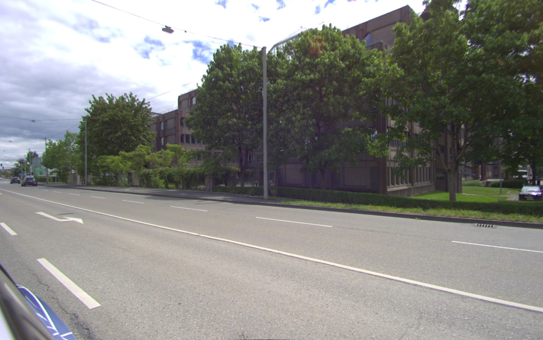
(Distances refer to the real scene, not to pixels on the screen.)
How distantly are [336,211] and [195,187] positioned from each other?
67.1 ft

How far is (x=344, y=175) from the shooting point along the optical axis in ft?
91.1

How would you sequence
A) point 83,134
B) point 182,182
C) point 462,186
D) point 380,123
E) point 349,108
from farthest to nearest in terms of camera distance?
point 83,134 → point 462,186 → point 182,182 → point 380,123 → point 349,108

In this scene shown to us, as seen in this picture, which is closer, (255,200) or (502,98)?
(502,98)

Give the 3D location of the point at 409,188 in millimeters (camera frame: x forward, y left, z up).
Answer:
(29140, -14731, -1954)

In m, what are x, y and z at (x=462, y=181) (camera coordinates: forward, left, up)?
(36.76, -25.42, -1.52)

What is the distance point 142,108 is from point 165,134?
7916 mm

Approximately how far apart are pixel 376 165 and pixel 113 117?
38.4 m

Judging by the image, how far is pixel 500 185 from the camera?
137 feet

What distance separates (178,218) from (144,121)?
40430mm

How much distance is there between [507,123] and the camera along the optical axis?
42.4ft

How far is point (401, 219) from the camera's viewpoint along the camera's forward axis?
31.9 feet

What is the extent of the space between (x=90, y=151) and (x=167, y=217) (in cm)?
4259

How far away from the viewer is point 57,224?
9.11 meters

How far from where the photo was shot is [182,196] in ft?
67.0

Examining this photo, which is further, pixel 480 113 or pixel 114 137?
pixel 114 137

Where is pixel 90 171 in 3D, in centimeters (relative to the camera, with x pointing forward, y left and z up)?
(4249, 2655, -31)

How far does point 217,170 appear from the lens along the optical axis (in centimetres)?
2577

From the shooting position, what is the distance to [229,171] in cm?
2846

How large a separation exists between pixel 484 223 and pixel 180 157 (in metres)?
24.7

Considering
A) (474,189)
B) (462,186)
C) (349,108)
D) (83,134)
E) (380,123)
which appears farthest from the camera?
(83,134)

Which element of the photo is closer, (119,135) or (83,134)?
(119,135)

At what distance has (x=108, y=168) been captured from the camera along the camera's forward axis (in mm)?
38833
